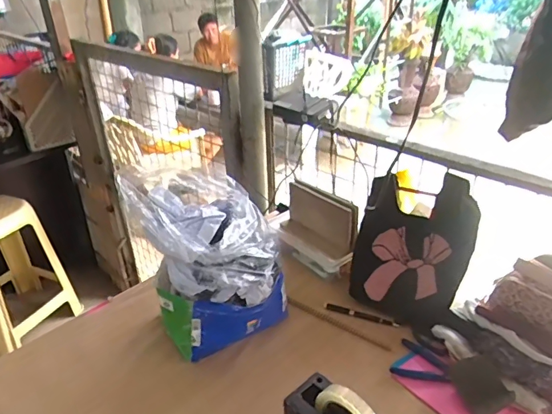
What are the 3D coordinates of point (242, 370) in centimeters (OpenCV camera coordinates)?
(-6.1, 29.9, 81.6)

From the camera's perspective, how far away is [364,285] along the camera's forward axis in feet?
3.112

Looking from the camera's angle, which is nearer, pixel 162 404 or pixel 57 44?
pixel 162 404

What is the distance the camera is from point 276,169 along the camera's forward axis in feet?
4.328

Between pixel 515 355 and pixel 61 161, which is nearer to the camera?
pixel 515 355

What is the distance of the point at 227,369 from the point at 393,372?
29.9 centimetres

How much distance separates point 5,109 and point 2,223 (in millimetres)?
544

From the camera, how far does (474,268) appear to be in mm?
1062

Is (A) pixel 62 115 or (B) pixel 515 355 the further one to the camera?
(A) pixel 62 115

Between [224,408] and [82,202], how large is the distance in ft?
7.194

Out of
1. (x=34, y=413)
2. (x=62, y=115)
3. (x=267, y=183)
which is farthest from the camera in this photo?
(x=62, y=115)

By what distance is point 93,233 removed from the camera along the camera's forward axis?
2.726 metres

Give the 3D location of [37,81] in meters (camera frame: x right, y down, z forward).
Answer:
(-1.111, -0.583, 2.081)

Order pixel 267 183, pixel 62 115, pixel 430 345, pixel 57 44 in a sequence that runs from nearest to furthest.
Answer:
pixel 430 345
pixel 267 183
pixel 57 44
pixel 62 115

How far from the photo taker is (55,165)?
2513 millimetres

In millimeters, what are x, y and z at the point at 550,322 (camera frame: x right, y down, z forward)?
(454, 191, 738)

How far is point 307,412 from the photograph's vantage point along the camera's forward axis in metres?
0.627

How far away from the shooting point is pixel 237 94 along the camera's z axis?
114.6 cm

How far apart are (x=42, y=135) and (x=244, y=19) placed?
5.114 feet

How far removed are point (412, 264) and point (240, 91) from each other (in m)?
0.595

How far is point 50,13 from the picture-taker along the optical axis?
6.203 ft

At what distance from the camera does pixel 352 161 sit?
3.516 feet

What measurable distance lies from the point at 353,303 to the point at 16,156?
1970mm
